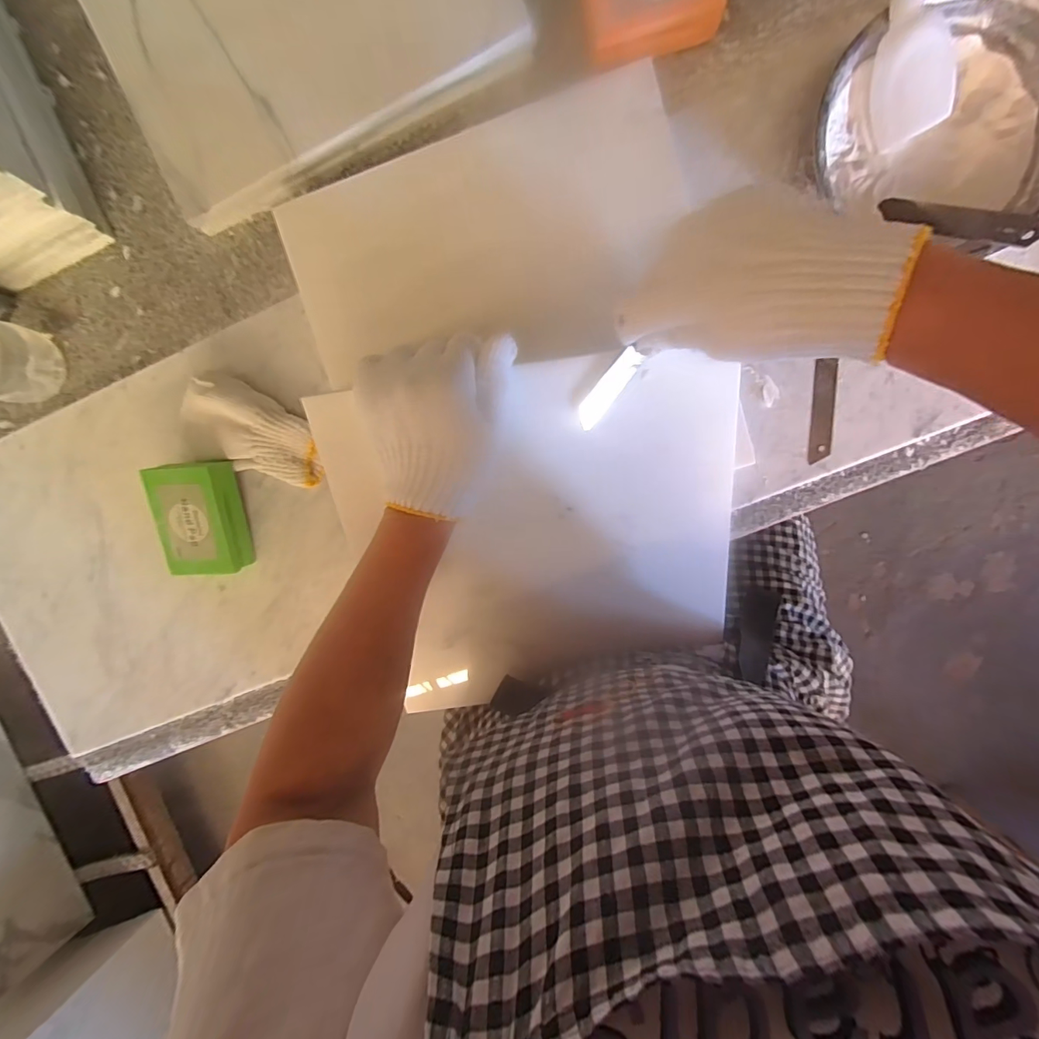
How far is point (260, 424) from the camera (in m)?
0.36
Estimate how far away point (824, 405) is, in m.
0.36
